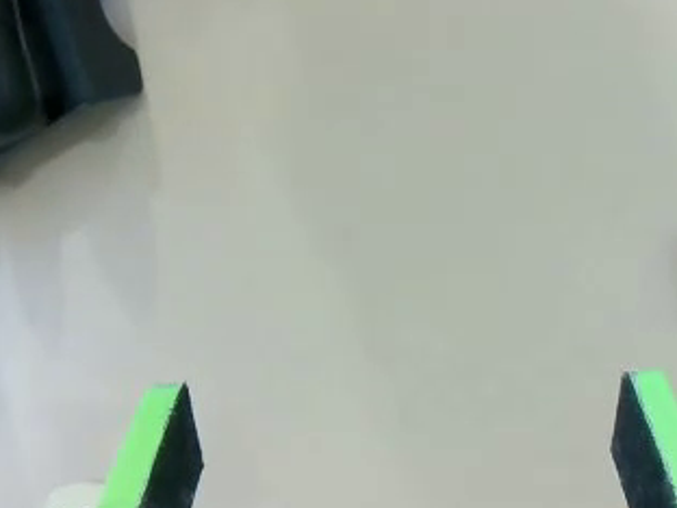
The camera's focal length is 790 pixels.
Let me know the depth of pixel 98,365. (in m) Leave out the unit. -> 0.66
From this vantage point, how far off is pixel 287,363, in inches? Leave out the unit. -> 22
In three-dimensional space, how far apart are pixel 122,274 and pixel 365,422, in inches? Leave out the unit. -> 10
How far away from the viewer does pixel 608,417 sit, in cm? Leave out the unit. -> 44
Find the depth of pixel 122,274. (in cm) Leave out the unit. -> 64
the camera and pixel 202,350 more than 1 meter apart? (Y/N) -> N.
